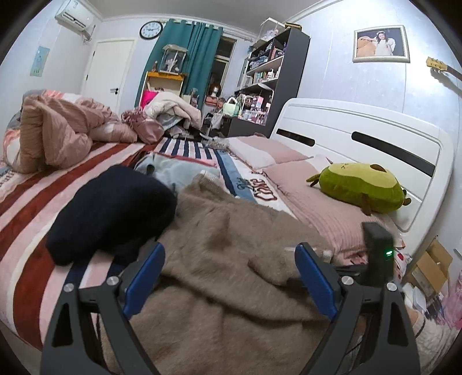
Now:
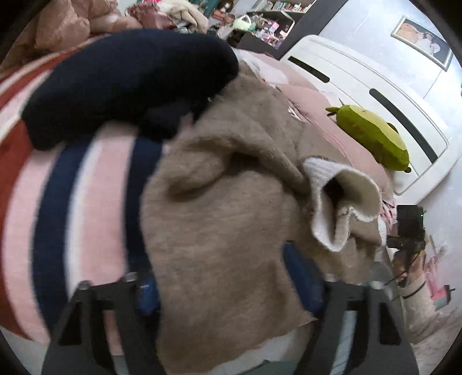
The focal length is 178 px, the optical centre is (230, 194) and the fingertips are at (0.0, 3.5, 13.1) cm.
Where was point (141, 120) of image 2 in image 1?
[113, 253]
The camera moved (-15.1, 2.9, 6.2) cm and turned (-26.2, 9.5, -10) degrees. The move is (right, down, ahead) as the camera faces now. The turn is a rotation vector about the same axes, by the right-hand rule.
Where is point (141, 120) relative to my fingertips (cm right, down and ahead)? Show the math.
Same point in image 1: (113, 253)
Lens distortion: too large to triangulate
Depth ≈ 15.1 cm
Right of the camera ≈ -9.0 cm
Down from the camera ≈ -7.5 cm
Offset = (right, down, depth) - fingertips = (-9.0, -7.5, 15.1) - (0.0, 3.5, 13.1) = (-9.0, -11.0, 2.0) cm
Between the fingers? no
